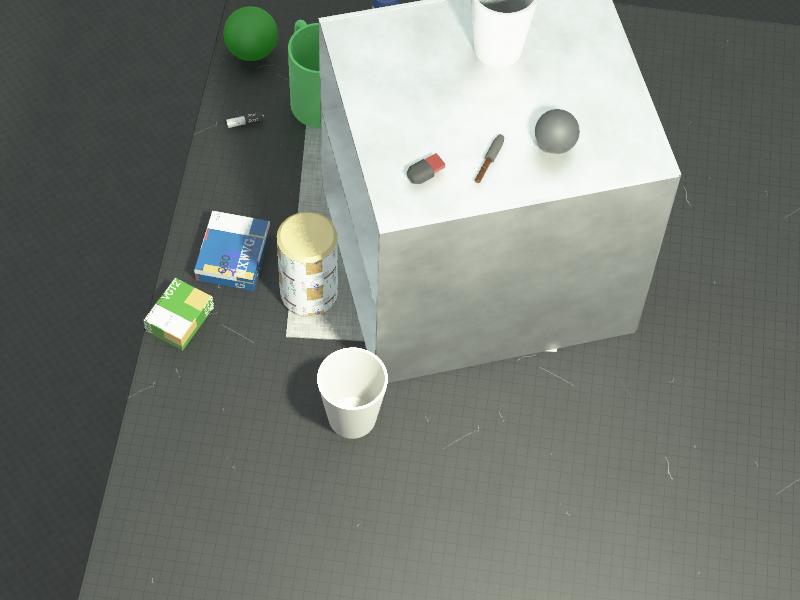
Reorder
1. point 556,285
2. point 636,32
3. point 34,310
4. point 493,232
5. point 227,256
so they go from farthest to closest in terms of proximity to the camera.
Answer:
point 34,310
point 636,32
point 227,256
point 556,285
point 493,232

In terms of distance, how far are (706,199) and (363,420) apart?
1.719ft

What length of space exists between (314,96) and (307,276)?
27.0cm

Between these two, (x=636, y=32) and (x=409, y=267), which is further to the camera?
(x=636, y=32)

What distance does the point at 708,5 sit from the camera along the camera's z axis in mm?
3135

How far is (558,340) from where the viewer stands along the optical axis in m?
1.959

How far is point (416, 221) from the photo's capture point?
1.690m

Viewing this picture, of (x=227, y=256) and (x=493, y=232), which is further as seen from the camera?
(x=227, y=256)

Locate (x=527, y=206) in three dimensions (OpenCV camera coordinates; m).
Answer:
(0.124, -0.091, 1.704)

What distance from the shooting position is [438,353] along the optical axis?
1.917 meters

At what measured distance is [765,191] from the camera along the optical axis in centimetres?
209.6

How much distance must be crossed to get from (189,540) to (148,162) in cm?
120.1

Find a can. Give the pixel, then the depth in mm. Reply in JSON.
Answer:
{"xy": [308, 263], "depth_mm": 1888}

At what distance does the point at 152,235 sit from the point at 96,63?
0.374m

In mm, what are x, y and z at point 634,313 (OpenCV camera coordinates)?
(261, 15, 1949)

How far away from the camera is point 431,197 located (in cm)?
170.5

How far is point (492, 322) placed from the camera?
1.886 m

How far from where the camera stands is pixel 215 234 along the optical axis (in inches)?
79.29

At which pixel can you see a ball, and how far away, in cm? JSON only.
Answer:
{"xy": [250, 33], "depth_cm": 212.5}
